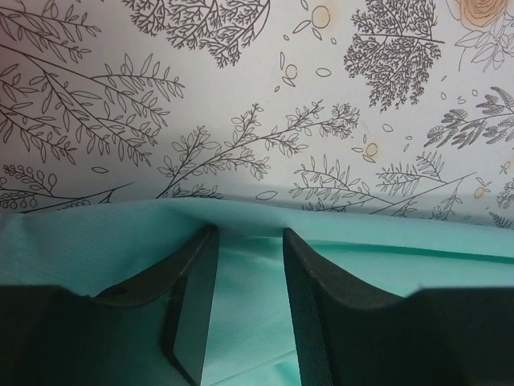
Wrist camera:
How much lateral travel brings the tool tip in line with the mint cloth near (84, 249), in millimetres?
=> 68 mm to the left
